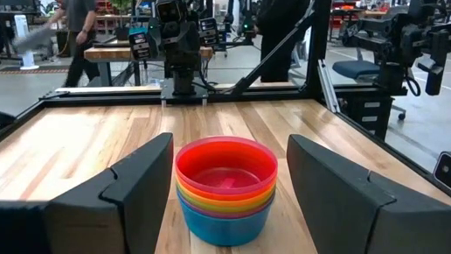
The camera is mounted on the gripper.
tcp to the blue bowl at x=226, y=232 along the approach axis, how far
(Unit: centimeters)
14.0
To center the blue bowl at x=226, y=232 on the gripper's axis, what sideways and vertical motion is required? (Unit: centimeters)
0.7 to the right, then 18.3 down
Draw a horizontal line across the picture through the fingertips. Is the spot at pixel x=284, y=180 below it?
yes
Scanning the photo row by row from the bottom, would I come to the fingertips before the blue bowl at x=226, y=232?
no
